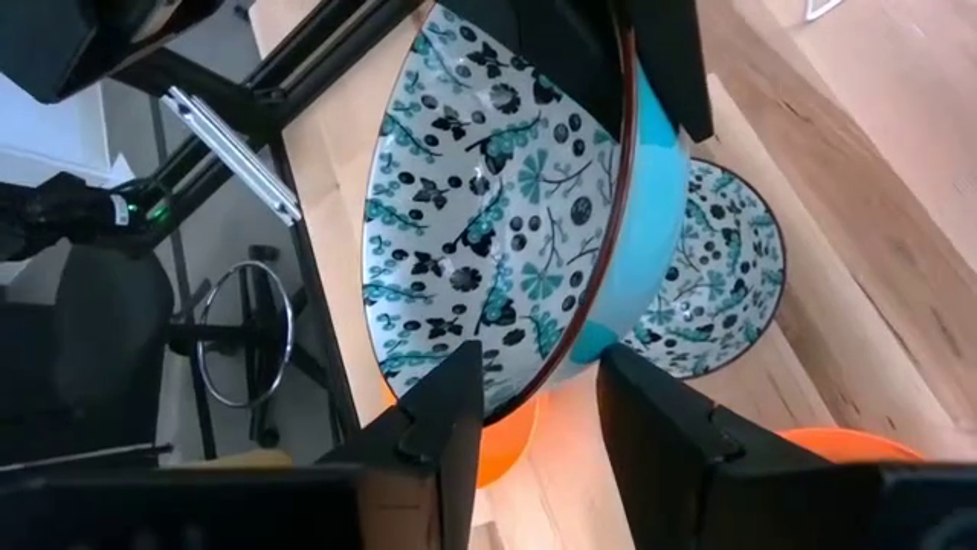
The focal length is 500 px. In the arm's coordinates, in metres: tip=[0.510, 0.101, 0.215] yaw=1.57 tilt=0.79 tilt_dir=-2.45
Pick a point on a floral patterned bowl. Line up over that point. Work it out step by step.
Floral patterned bowl: pixel (707, 318)
Going straight down, the gripper lands at: (719, 376)
Error right in the image ≈ -0.001 m
Error up in the image ≈ 0.032 m
Image right, in the arm's axes = (cos(yaw), sin(yaw)) = (cos(1.57), sin(1.57)) = (0.001, 1.000)
Image up, in the arm's axes = (-sin(yaw), cos(yaw)) = (-1.000, 0.001)
Move = error right × image right + error up × image up = -0.001 × (0.001, 1.000) + 0.032 × (-1.000, 0.001) = (-0.032, -0.001) m
Goal = tip + move = (0.510, 0.101) + (-0.032, -0.001) = (0.478, 0.100) m
Distance to move = √((-0.032)² + (-0.001)²) = 0.032 m
Lined up to begin with (within 0.02 m)? 0.032 ≥ 0.02, so no
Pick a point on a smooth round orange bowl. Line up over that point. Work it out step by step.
Smooth round orange bowl: pixel (507, 436)
Going straight down, the gripper lands at: (719, 376)
Error right in the image ≈ -0.135 m
Error up in the image ≈ -0.038 m
Image right, in the arm's axes = (cos(yaw), sin(yaw)) = (cos(1.57), sin(1.57)) = (0.001, 1.000)
Image up, in the arm's axes = (-sin(yaw), cos(yaw)) = (-1.000, 0.001)
Move = error right × image right + error up × image up = -0.135 × (0.001, 1.000) + (-0.038) × (-1.000, 0.001) = (0.038, -0.135) m
Goal = tip + move = (0.510, 0.101) + (0.038, -0.135) = (0.548, -0.034) m
Distance to move = √(0.038² + (-0.135)²) = 0.140 m
Lined up to begin with (within 0.02 m)? 0.140 ≥ 0.02, so no
